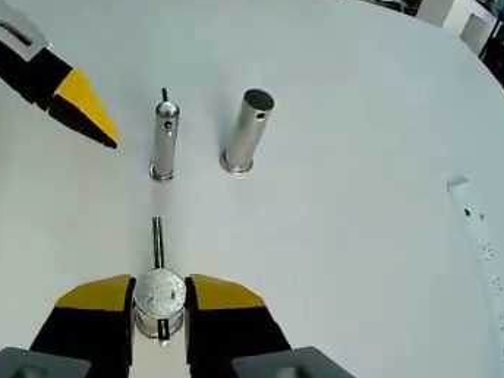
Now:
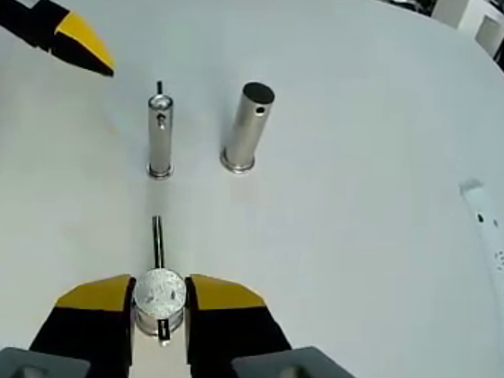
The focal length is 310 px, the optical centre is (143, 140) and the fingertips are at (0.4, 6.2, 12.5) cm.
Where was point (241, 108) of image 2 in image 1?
[242, 113]
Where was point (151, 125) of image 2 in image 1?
[158, 131]
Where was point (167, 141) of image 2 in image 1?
[172, 146]
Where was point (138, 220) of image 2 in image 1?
[139, 220]
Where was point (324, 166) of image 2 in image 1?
[318, 166]
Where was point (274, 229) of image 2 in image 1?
[272, 227]
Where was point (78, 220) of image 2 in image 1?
[79, 223]
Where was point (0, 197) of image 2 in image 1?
[7, 205]
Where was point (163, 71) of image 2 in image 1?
[161, 76]
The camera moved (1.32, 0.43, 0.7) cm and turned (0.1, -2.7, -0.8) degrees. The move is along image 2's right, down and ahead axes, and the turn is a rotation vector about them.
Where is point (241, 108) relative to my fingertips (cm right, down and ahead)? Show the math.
In image 1: (242, 113)
Lens distortion: small
Corrected for the turn = (242, 113) rotated by (-0.1, 2.7, 0.8) degrees = (259, 115)
Parallax in x = 259 - 241 = 18 px
Pixels from centre = 259 - 143 = 116 px
Depth = (focal length * move right - pixels from centre * move ahead) / parallax = (310 * 1.32 - 116 * 0.7) / 18 = (409.2 - 81.2) / 18 = 328 / 18 = 18.2 cm
Right of the camera ≈ 6.0 cm
Down from the camera ≈ -2.0 cm
Offset = (right, down, depth) - fingertips = (6.0, -2.0, 18.2) - (0.4, 6.2, 12.5) = (5.6, -8.2, 5.7) cm
Is that point where the fingertips would close? no
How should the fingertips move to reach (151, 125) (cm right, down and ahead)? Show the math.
In image 1: (158, 131)
Lens distortion: small
Corrected for the turn = (158, 131) rotated by (-0.1, 2.7, 0.8) degrees = (173, 132)
Parallax in x = 173 - 151 = 22 px
Pixels from centre = 173 - 143 = 30 px
Depth = (focal length * move right - pixels from centre * move ahead) / parallax = (310 * 1.32 - 30 * 0.7) / 22 = (409.2 - 21) / 22 = 388.2 / 22 = 17.6 cm
Right of the camera = (x - centre x) * depth / focal length = (151 - 143) * 17.6 / 310 = 0.5 cm
Down from the camera = (y - centre y) * depth / focal length = (125 - 140) * 17.6 / 310 = -0.9 cm
Offset = (right, down, depth) - fingertips = (0.5, -0.9, 17.6) - (0.4, 6.2, 12.5) = (0.1, -7.1, 5.1) cm
Is that point where the fingertips would close? no
